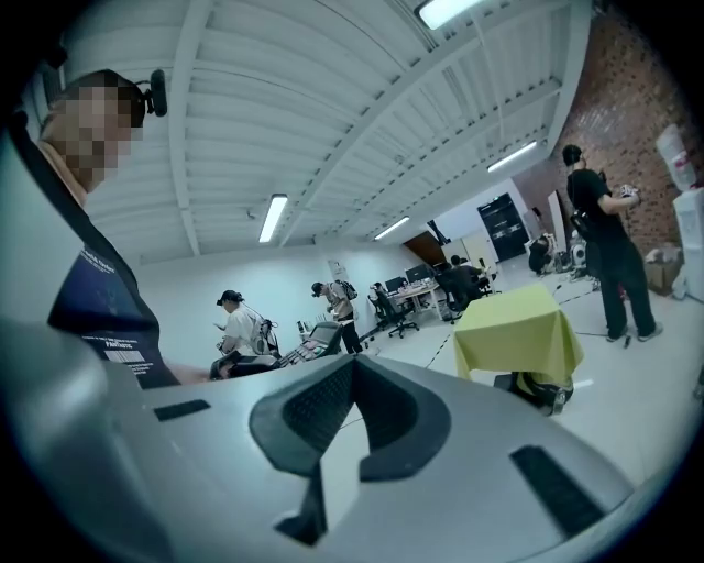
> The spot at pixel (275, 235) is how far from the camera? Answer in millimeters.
About 3435 mm
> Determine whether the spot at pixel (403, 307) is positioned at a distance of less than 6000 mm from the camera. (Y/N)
Y
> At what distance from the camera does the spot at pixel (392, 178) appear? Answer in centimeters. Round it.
About 281 cm
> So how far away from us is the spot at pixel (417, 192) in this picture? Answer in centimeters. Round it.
About 365 cm
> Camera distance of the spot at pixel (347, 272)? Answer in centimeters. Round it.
About 442 cm
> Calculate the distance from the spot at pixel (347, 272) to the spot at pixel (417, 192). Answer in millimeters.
About 2694 mm
